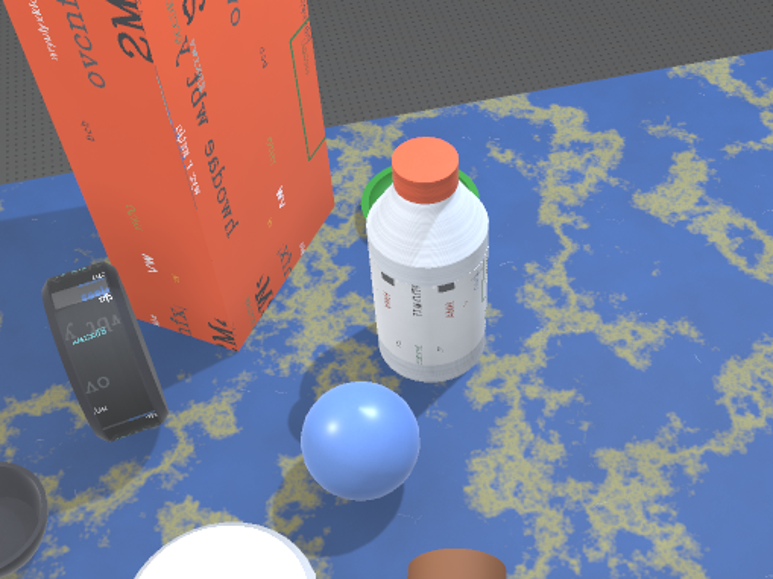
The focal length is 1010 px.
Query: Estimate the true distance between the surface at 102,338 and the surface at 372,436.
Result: 13 centimeters
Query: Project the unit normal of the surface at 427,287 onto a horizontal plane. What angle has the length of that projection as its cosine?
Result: 0 degrees
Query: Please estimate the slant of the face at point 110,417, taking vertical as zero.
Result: 5 degrees
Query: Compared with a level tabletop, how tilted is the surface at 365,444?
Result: 37 degrees
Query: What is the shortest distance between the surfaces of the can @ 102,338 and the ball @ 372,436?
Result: 7 centimeters
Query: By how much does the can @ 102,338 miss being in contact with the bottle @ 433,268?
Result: 11 centimeters
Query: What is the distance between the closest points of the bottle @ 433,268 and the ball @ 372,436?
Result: 3 centimeters
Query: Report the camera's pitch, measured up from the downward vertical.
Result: 42 degrees
